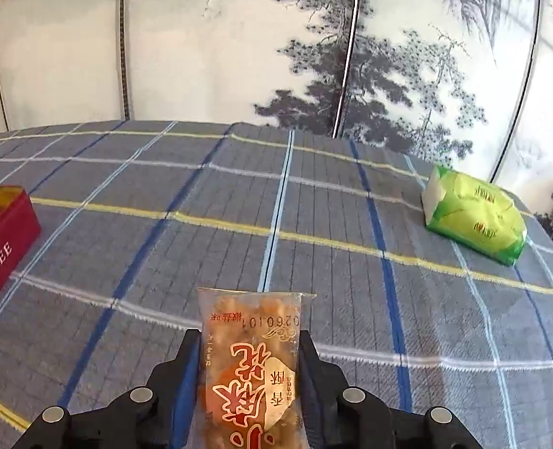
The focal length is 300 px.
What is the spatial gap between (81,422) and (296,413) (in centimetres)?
6.8

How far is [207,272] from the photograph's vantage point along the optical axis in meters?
0.226

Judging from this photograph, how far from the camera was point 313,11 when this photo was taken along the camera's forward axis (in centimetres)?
48.7

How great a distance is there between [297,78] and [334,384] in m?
0.614

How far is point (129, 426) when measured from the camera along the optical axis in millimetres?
55

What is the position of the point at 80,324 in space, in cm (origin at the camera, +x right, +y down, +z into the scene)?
(-13.6, 6.7, 16.8)

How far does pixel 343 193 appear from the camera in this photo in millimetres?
353

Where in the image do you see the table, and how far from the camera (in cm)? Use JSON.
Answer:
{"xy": [415, 320], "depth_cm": 21.3}

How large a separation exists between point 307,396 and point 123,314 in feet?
0.502

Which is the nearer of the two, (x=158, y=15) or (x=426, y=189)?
(x=426, y=189)

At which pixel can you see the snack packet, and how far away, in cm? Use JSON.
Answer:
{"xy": [251, 397], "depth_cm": 8.7}

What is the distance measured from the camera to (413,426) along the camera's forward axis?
0.064 metres

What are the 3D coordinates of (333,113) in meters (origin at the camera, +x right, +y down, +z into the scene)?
(0.126, -0.243, 0.616)

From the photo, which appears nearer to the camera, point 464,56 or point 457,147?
point 464,56

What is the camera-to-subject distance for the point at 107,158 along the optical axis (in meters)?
0.371

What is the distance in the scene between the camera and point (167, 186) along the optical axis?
31.9cm

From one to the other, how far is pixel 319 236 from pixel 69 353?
9.09 inches

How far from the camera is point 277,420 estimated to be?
0.271ft

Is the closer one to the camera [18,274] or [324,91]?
[18,274]
